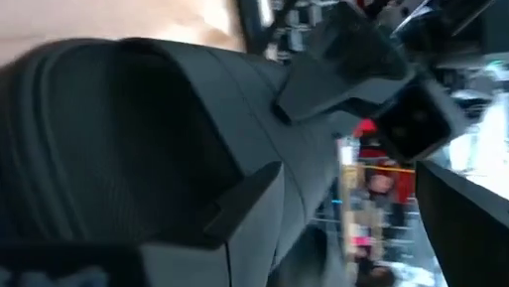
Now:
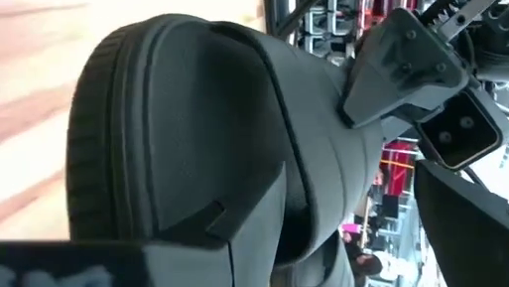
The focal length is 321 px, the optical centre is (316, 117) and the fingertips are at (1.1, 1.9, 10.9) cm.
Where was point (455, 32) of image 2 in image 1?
[401, 23]
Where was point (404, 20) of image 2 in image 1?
[346, 12]
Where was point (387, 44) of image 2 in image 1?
[331, 36]
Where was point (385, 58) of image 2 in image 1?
[328, 51]
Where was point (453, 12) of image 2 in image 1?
[397, 4]
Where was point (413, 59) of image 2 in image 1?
[357, 51]
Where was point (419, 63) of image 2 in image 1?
[363, 55]
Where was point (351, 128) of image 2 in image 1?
[289, 125]
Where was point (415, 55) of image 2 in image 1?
[359, 47]
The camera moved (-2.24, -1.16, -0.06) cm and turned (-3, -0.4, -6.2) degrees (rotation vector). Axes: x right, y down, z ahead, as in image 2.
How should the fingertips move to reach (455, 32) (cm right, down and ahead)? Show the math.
Match in image 1: (401, 23)
Lens distortion: small
Corrected for the turn = (401, 23) rotated by (3, 0.4, 6.2) degrees = (416, 14)
Parallax in x = 416 - 455 = -39 px
Pixels from centre = 416 - 316 = 100 px
Depth = (focal length × move right - pixels from centre × move ahead) / parallax = (321 × (-2.24) - 100 × (-0.06)) / (-39) = (-719.04 - (-6)) / (-39) = -713.04 / (-39) = 18.3 cm
Right of the camera = (x - centre x) × depth / focal length = (455 - 316) × 18.3 / 321 = 7.9 cm
Down from the camera = (y - centre y) × depth / focal length = (32 - 117) × 18.3 / 321 = -4.8 cm
From the fingertips = (right, down, depth) - fingertips = (7.9, -4.8, 18.3) - (1.1, 1.9, 10.9) = (6.8, -6.7, 7.4) cm
Is that point where the fingertips would close? no
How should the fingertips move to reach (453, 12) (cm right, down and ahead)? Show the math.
Match in image 1: (397, 4)
Lens distortion: small
Corrected for the turn = (397, 4) rotated by (3, 0.4, 6.2) degrees = (414, -6)
Parallax in x = 414 - 453 = -39 px
Pixels from centre = 414 - 316 = 98 px
Depth = (focal length × move right - pixels from centre × move ahead) / parallax = (321 × (-2.24) - 98 × (-0.06)) / (-39) = (-719.04 - (-5.88)) / (-39) = -713.16 / (-39) = 18.3 cm
Right of the camera = (x - centre x) × depth / focal length = (453 - 316) × 18.3 / 321 = 7.8 cm
Down from the camera = (y - centre y) × depth / focal length = (12 - 117) × 18.3 / 321 = -6.0 cm
From the fingertips = (right, down, depth) - fingertips = (7.8, -6.0, 18.3) - (1.1, 1.9, 10.9) = (6.7, -7.9, 7.4) cm
Is that point where the fingertips would close? no
